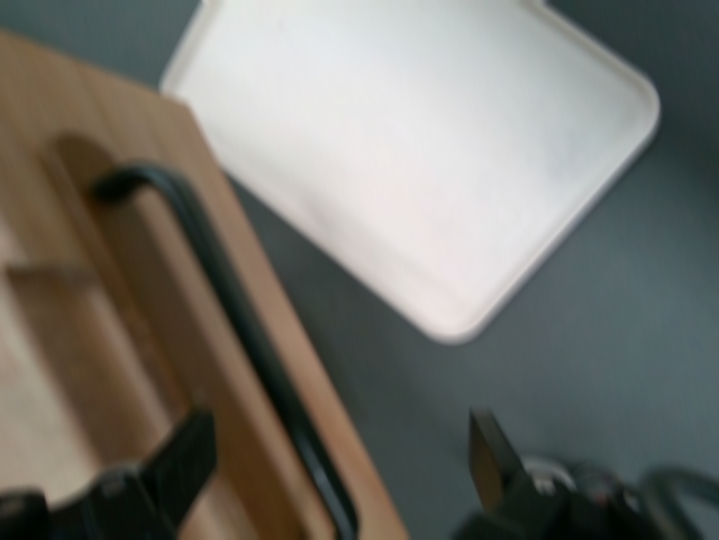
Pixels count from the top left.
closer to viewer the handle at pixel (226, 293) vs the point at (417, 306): The handle at pixel (226, 293)
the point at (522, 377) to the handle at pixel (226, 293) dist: 329 millimeters
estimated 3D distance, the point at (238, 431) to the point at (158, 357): 44 millimeters
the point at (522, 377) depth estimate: 399 millimeters
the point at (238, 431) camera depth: 174 millimeters
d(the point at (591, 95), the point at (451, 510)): 409 millimeters
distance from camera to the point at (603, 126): 343 millimeters
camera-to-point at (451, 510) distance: 441 millimeters
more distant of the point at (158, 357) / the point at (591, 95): The point at (591, 95)
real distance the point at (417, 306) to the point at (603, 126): 215 millimeters
